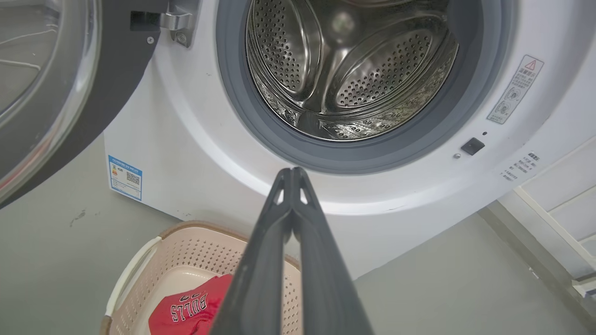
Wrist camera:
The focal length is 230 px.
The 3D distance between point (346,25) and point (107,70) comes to 551 millimetres.
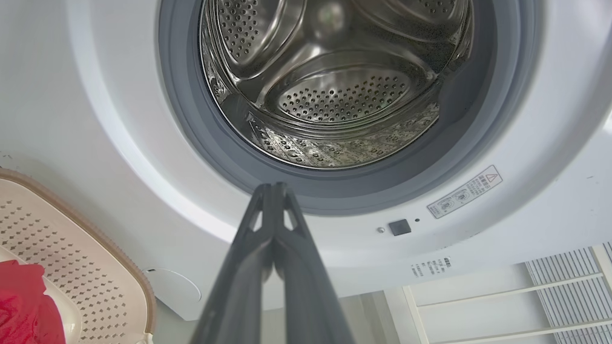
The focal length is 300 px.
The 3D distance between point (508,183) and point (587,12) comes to 168 millimetres.
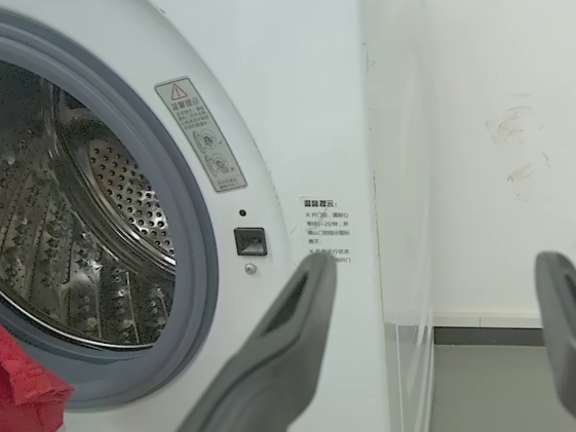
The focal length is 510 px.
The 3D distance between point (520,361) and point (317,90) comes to 836 millimetres.
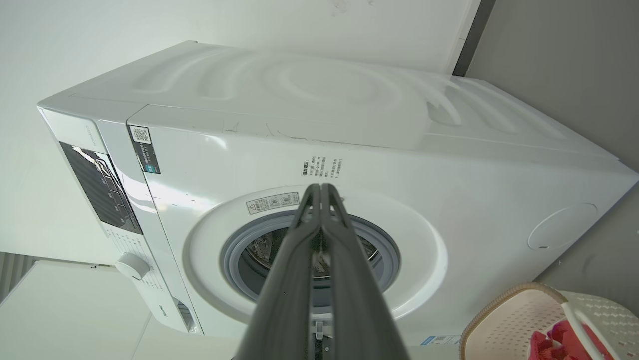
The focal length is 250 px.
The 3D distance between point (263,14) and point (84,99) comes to 600 millimetres.
